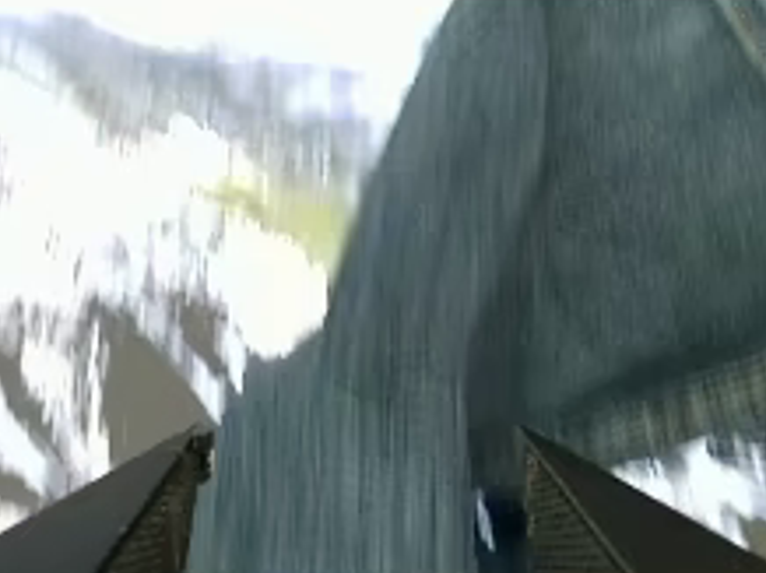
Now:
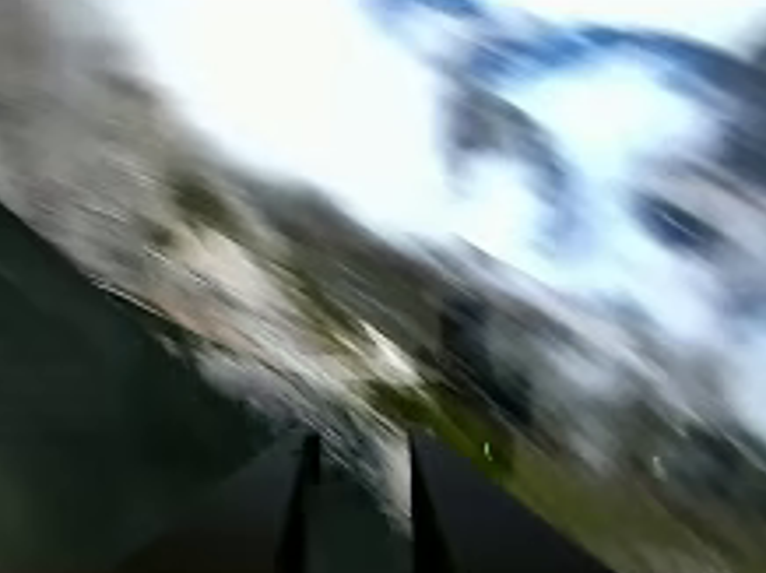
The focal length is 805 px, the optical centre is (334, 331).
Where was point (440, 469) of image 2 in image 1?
on the gripper
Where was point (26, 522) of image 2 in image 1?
out of view
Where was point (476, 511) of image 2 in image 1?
on the gripper
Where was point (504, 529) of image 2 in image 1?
on the gripper
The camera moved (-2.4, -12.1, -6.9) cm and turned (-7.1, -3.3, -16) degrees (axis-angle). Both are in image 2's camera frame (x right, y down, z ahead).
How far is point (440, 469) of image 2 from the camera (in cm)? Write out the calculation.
Same point in image 1: it moves with the camera, so can't triangulate
Depth ≈ 14.7 cm
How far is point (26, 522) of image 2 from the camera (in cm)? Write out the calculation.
Same point in image 1: out of view, so can't triangulate
Depth ≈ 40.9 cm
